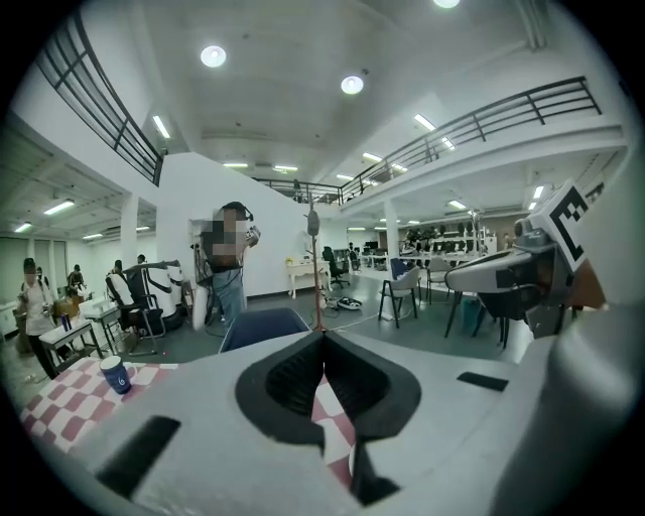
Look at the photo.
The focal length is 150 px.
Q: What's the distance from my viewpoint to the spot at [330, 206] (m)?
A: Somewhere near 5.909 metres.
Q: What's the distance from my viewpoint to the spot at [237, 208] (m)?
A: Somewhere near 1.203 metres.
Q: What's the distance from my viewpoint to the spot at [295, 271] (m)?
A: Somewhere near 3.432 metres.
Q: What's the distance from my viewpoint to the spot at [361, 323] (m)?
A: Somewhere near 2.048 metres.
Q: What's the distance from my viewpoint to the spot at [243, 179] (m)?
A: Somewhere near 3.146 metres.
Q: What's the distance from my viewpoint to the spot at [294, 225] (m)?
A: Somewhere near 3.795 metres.
